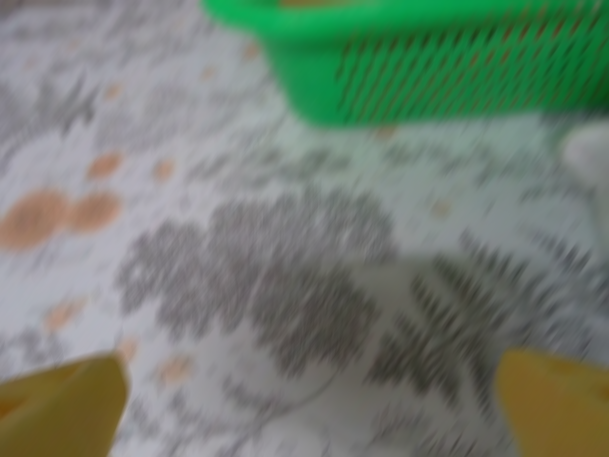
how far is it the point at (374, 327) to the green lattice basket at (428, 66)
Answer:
approximately 13.1cm
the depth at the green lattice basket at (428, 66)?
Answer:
approximately 18.3cm
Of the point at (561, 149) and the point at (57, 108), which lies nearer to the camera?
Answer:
the point at (561, 149)
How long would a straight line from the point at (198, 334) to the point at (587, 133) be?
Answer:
approximately 22.2cm
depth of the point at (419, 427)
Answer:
approximately 15.2cm
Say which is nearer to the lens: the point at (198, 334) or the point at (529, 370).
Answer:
the point at (529, 370)
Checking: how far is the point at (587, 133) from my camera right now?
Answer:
approximately 18.9cm
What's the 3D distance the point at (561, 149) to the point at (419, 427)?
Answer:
approximately 16.4cm
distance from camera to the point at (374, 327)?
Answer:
approximately 17.5cm
